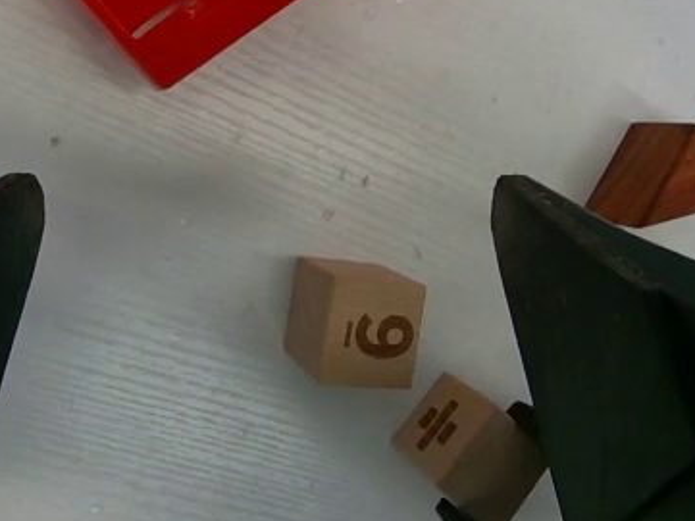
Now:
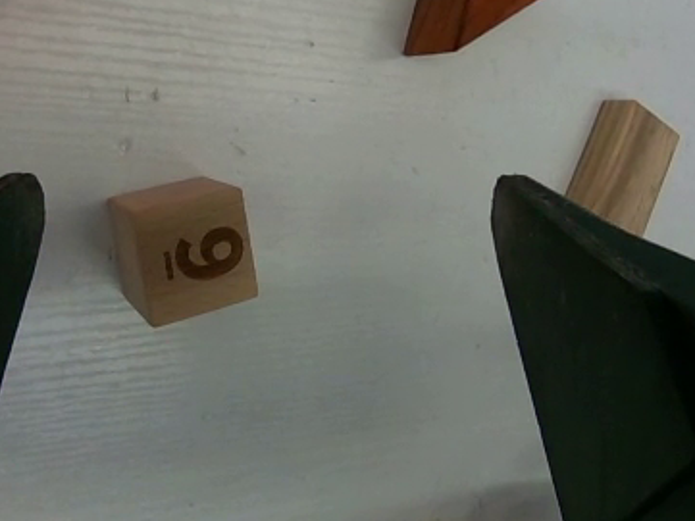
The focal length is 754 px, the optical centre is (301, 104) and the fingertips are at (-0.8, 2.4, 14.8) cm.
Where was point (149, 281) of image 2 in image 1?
[327, 342]
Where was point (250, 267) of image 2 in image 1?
[412, 361]
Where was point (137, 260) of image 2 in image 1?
[323, 320]
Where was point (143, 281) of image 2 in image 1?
[322, 341]
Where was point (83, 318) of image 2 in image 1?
[246, 355]
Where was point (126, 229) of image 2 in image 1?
[317, 289]
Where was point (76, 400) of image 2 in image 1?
[213, 426]
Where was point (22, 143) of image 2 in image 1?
[247, 185]
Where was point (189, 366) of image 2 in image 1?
[317, 432]
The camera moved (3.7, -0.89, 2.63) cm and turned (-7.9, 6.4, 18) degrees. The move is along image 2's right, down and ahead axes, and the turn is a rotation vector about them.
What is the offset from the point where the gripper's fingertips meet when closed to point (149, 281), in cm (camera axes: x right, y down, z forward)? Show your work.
In image 1: (327, 342)
Lens distortion: small
Corrected for the turn = (327, 342) rotated by (7.9, -6.4, -18) degrees = (298, 227)
Shift in x = 298 - 149 = 149 px
Pixels from centre = 298 - 301 = -3 px
Depth = (focal length * move right - pixels from centre * move ahead) / shift = (754 * 3.7 - (-3) * 2.63) / 149 = (2789.8 - (-7.89)) / 149 = 2797.69 / 149 = 18.8 cm
Right of the camera = (x - centre x) * depth / focal length = (149 - 301) * 18.8 / 754 = -3.8 cm
Down from the camera = (y - centre y) * depth / focal length = (281 - 104) * 18.8 / 754 = 4.4 cm
Offset = (right, down, depth) - fingertips = (-3.8, 4.4, 18.8) - (-0.8, 2.4, 14.8) = (-3.0, 2.0, 4.0) cm
Would closing now pinch that exact spot? no
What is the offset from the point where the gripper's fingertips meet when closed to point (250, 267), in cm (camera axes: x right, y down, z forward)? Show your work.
In image 1: (412, 361)
Lens distortion: small
Corrected for the turn = (412, 361) rotated by (7.9, -6.4, -18) degrees = (380, 217)
Shift in x = 380 - 250 = 130 px
Pixels from centre = 380 - 301 = 79 px
Depth = (focal length * move right - pixels from centre * move ahead) / shift = (754 * 3.7 - 79 * 2.63) / 130 = (2789.8 - 207.77) / 130 = 2582.03 / 130 = 19.9 cm
Right of the camera = (x - centre x) * depth / focal length = (250 - 301) * 19.9 / 754 = -1.3 cm
Down from the camera = (y - centre y) * depth / focal length = (267 - 104) * 19.9 / 754 = 4.3 cm
Offset = (right, down, depth) - fingertips = (-1.3, 4.3, 19.9) - (-0.8, 2.4, 14.8) = (-0.5, 1.9, 5.1) cm
Would closing now pinch that exact spot? no
